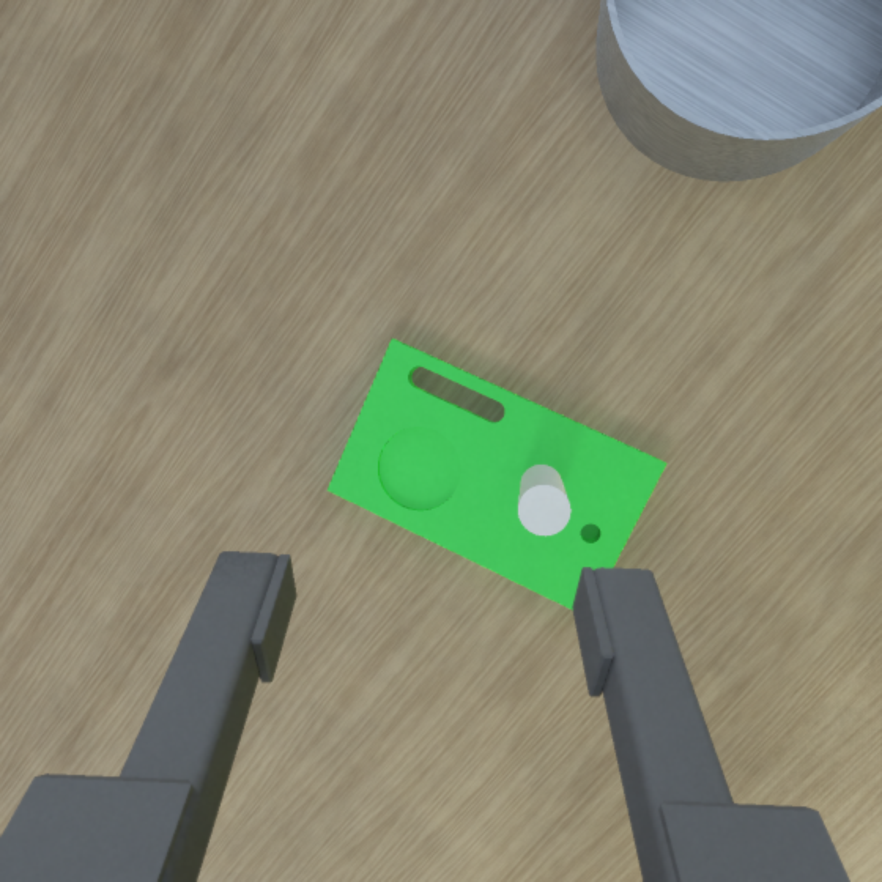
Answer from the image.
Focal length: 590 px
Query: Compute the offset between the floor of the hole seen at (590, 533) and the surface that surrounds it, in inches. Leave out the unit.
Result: 0.3
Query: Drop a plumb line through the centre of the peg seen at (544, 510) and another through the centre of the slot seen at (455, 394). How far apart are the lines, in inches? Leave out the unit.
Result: 2.1
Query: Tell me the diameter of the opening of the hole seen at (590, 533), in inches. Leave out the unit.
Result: 0.3
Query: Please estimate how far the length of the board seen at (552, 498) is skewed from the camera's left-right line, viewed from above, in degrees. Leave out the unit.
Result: 24
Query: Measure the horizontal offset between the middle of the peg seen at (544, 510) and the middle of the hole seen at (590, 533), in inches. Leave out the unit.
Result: 1.2
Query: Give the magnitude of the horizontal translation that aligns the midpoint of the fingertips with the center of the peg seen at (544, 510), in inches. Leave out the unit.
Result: 1.0
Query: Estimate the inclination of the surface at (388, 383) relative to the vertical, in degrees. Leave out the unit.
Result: 90
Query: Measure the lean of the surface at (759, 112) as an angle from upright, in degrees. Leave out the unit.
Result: 90
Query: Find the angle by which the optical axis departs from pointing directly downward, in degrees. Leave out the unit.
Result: 10
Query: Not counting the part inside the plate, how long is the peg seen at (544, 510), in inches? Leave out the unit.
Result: 2.1
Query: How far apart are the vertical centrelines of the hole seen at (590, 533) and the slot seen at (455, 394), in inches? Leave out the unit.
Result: 3.3
